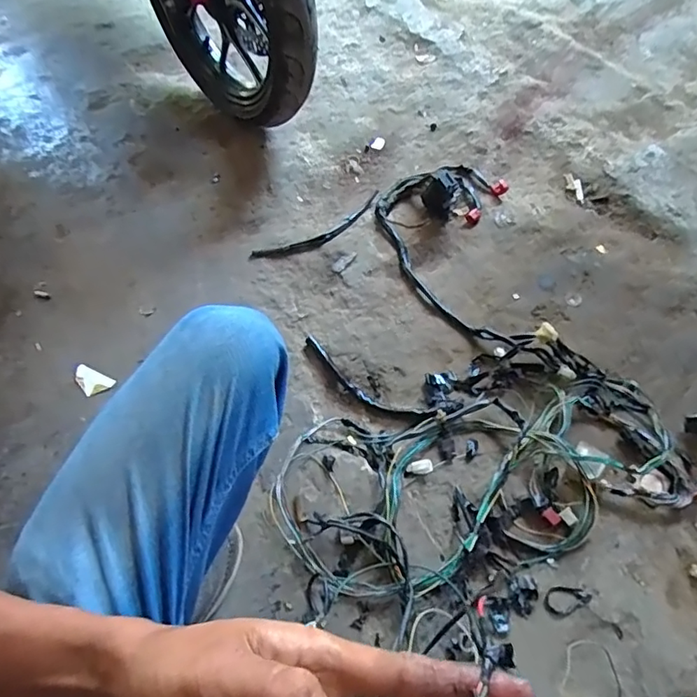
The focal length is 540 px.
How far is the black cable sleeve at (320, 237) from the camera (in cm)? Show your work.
Edges: (249, 258), (377, 195)
Real size ~ 26.3 cm
Size in the image = sqrt((377 - 249)**2 + (258 - 195)**2) = 143 px
Distance from the camera = focal length * real size / size in the image = 540 * 26.3 / 143 = 99.3 cm
